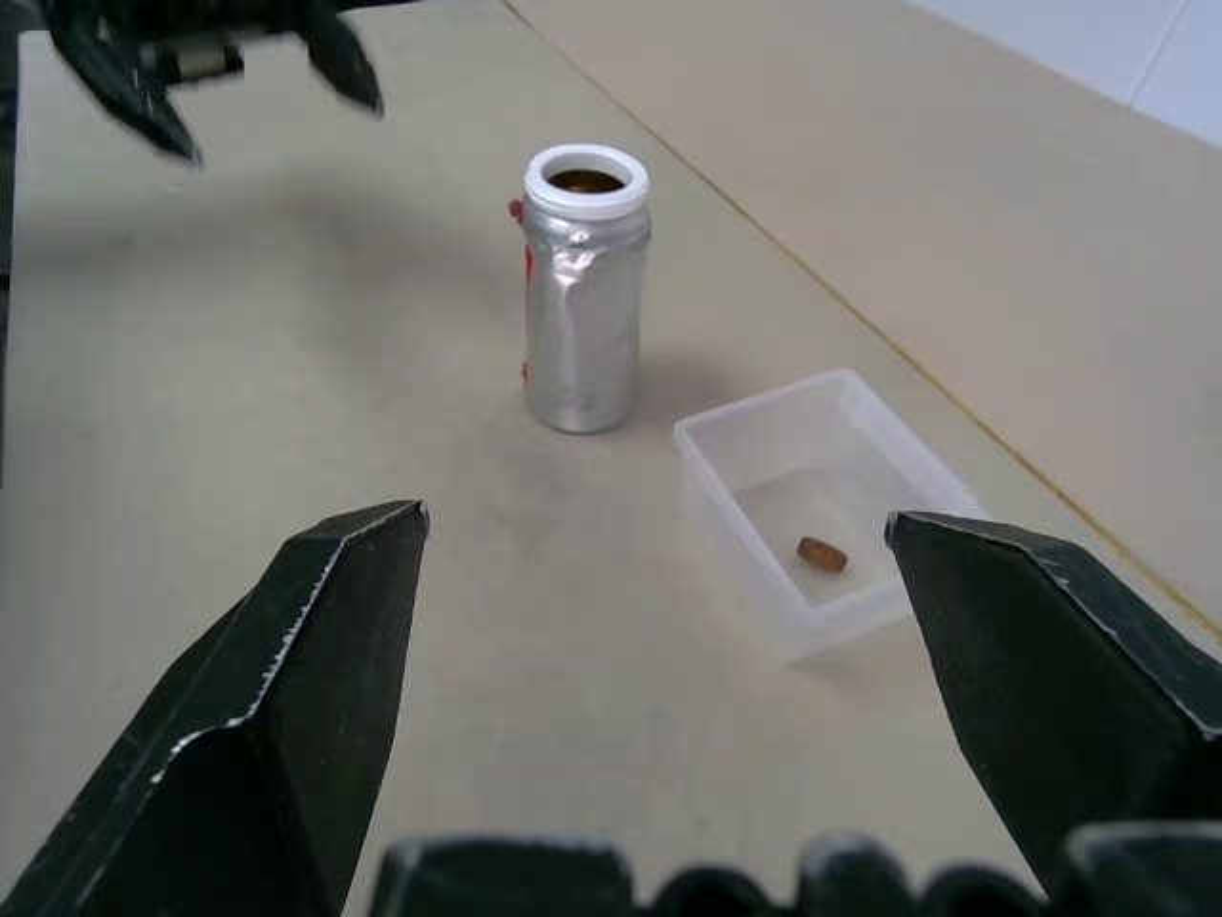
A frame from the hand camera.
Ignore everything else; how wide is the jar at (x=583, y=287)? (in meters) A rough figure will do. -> 0.04 m
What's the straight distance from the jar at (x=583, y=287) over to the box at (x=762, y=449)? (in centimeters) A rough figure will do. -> 9 cm
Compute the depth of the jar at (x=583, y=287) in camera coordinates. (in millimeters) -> 278 mm
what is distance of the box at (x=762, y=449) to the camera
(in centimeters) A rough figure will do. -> 30 cm
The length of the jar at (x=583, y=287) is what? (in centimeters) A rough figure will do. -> 11 cm
